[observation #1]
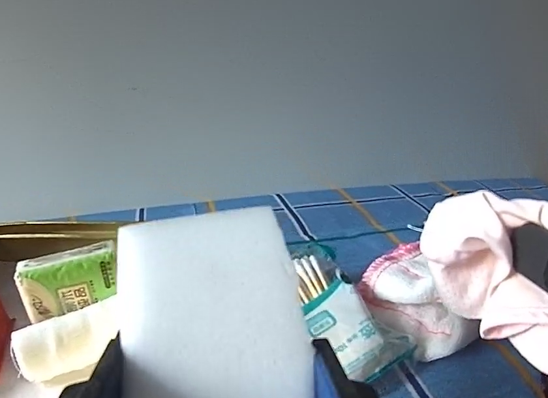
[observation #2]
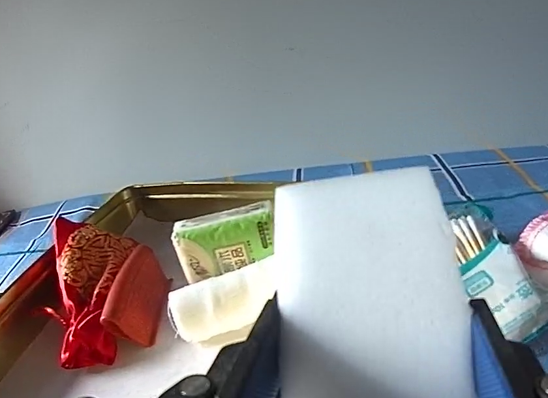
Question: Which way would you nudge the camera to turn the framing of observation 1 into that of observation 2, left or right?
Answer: left

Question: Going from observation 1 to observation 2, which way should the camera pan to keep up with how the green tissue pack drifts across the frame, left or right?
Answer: right

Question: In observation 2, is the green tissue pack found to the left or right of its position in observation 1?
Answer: right

